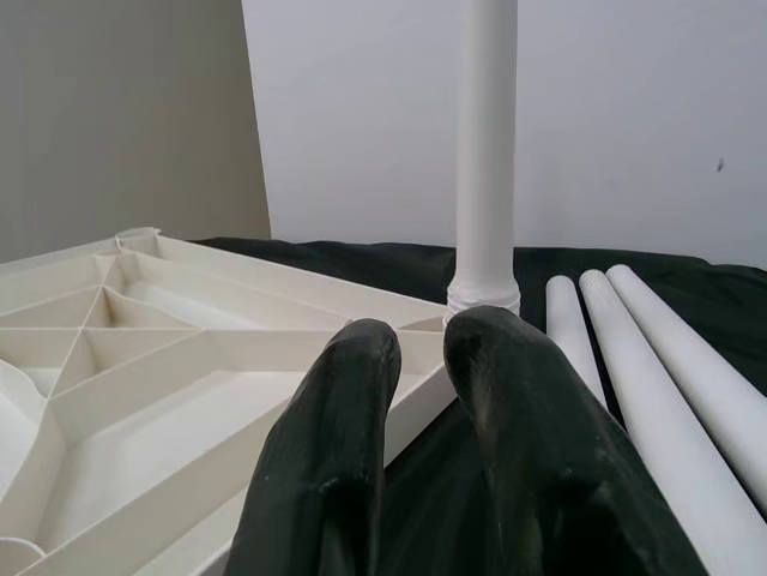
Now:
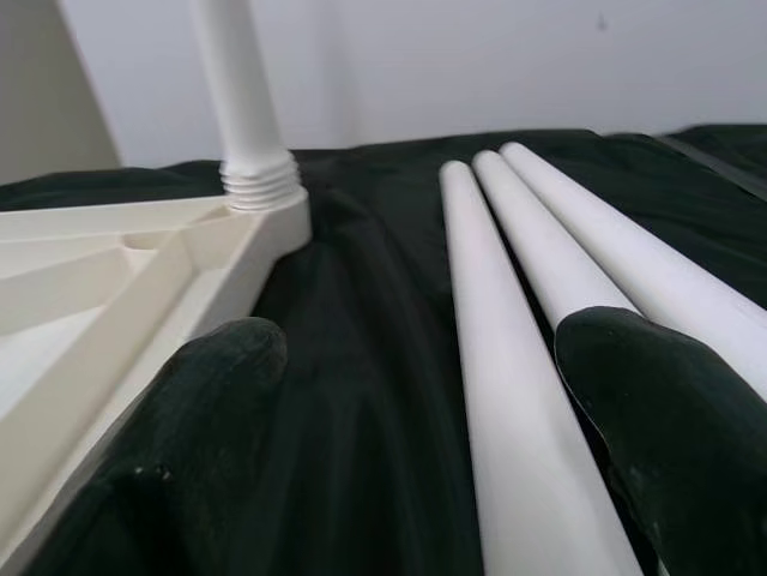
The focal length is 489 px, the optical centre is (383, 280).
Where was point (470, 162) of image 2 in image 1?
[577, 280]
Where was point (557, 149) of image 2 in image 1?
[665, 275]
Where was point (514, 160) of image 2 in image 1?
[620, 284]
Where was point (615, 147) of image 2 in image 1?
[727, 280]
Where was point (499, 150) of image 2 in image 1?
[606, 271]
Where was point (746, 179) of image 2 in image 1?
out of view
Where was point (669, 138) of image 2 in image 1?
out of view
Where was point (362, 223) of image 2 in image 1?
hidden
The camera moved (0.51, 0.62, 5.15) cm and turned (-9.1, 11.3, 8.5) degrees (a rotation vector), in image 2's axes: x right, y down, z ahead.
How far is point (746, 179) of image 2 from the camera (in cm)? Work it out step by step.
Match in image 1: out of view, so can't triangulate
Estimated depth ≈ 36.6 cm
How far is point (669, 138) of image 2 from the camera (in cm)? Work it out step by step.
Match in image 1: out of view, so can't triangulate
Estimated depth ≈ 45.8 cm
